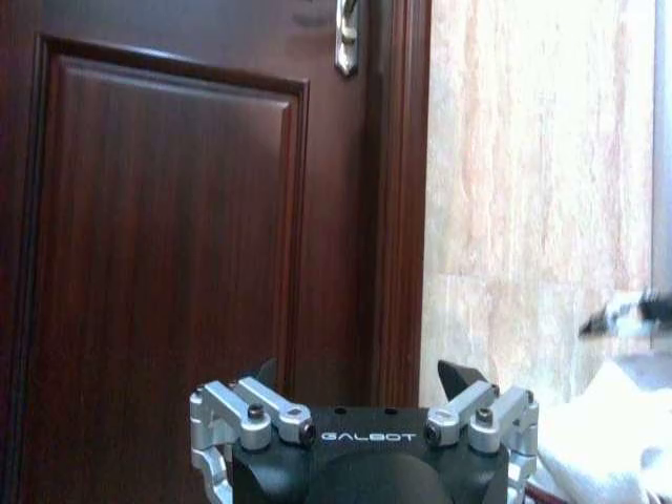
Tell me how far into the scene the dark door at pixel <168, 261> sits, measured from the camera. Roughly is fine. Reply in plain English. From the look of it, the dark door at pixel <168, 261> is 58 cm from the camera.
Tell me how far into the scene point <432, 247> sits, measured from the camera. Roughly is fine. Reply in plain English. From the look of it, point <432, 247> is 57 cm from the camera.
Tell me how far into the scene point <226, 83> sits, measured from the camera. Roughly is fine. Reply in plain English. From the look of it, point <226, 83> is 60 cm from the camera.
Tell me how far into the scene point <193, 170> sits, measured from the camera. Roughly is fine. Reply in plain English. From the look of it, point <193, 170> is 59 cm from the camera.
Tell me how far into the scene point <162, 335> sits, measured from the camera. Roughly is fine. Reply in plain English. From the look of it, point <162, 335> is 57 cm from the camera.
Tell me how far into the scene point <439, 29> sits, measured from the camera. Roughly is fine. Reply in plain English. From the look of it, point <439, 29> is 59 cm from the camera.
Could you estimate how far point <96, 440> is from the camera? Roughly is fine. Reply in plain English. Point <96, 440> has a depth from the camera of 55 cm.
